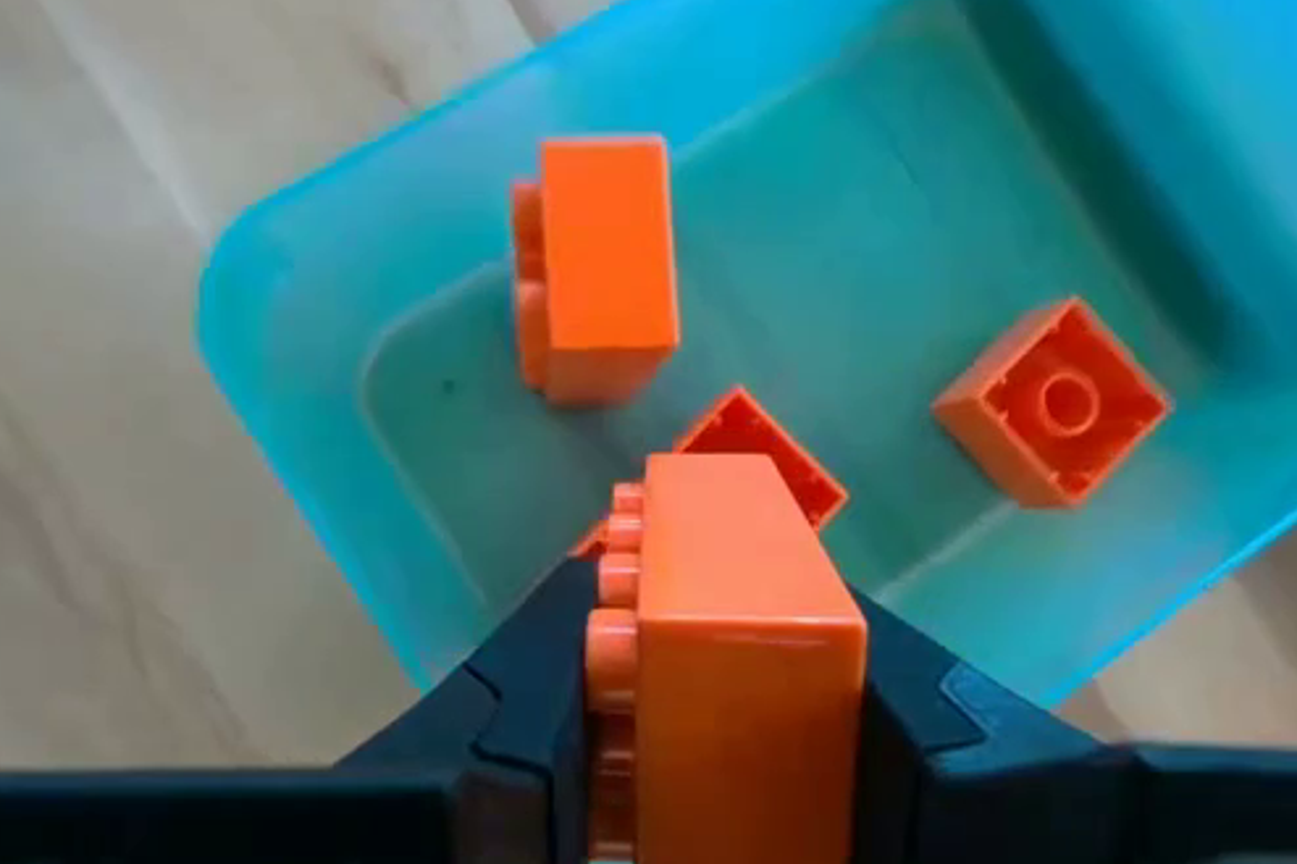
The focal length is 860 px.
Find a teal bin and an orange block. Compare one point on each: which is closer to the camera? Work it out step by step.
Teal bin: pixel (975, 145), depth ≈ 20.3 cm
Orange block: pixel (1051, 408), depth ≈ 18.0 cm
Depths: 18.0 < 20.3
Closer: orange block
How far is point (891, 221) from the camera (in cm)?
20.0
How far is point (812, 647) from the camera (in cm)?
7.0
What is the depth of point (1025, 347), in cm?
17.7
